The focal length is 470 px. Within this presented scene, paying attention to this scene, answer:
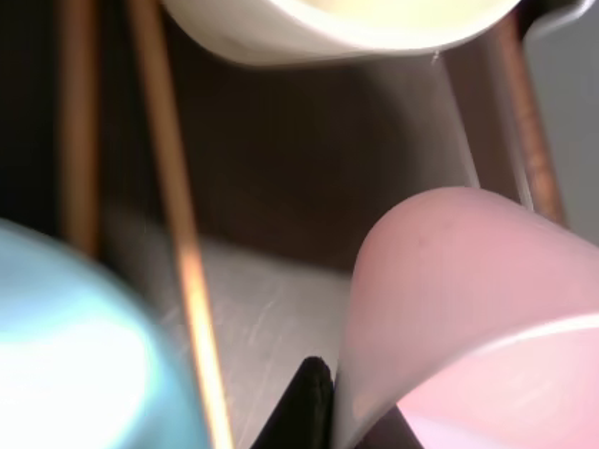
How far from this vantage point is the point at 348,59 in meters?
0.156

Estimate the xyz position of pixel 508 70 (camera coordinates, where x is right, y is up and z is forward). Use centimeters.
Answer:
(8.3, 6.1, 17.9)

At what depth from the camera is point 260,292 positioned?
157mm

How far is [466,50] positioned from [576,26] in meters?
0.039

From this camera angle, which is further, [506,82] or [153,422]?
[506,82]

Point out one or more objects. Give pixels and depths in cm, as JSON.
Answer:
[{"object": "tilted pink cup", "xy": [499, 316], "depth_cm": 6.6}]

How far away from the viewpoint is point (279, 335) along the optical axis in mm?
162

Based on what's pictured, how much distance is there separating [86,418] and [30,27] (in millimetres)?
108

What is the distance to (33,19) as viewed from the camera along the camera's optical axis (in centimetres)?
12.3

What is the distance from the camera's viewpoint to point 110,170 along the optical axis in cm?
13.5

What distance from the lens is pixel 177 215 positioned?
0.470 ft

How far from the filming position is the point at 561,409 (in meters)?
0.119

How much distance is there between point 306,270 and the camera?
0.162 meters

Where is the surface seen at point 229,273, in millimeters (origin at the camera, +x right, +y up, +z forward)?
(-22, -16, 152)

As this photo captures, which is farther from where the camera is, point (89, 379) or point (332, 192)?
point (332, 192)

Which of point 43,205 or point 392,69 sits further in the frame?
point 392,69

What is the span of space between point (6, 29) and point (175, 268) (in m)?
0.077

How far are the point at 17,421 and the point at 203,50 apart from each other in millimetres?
117
